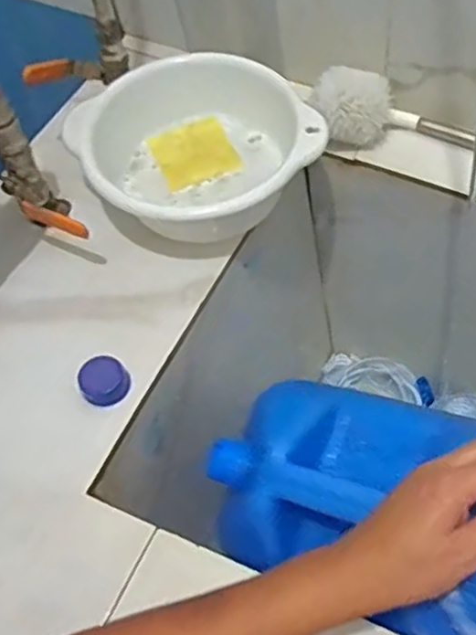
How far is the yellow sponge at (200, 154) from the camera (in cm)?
66.7
